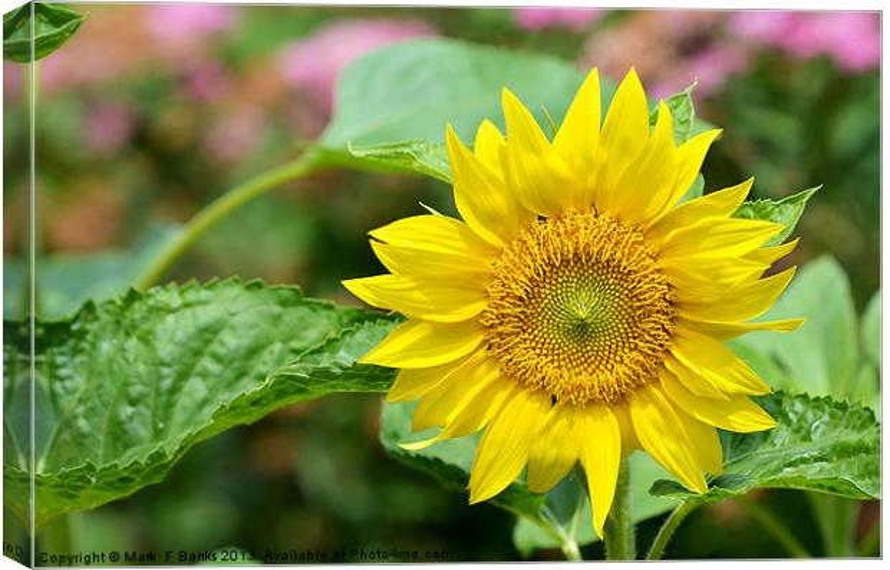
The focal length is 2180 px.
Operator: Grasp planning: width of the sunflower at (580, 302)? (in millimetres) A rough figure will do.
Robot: I'd say 141mm.
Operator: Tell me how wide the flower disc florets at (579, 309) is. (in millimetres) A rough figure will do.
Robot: About 64mm.
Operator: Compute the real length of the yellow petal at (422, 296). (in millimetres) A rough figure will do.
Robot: Around 48mm long.
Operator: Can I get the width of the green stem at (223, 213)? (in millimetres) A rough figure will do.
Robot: 8mm or so.
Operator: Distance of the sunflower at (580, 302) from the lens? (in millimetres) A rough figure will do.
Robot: It's 723mm away.
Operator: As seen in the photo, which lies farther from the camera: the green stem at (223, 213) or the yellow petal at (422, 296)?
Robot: The green stem is the more distant one.
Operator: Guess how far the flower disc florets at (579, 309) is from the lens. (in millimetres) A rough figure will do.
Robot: Maybe 724mm.
